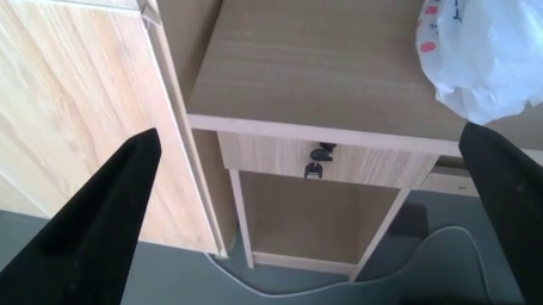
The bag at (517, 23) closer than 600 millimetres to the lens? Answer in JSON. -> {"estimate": true}
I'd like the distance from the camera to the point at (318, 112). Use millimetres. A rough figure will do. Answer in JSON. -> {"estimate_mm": 482}
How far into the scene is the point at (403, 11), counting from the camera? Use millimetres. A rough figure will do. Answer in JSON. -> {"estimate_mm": 596}
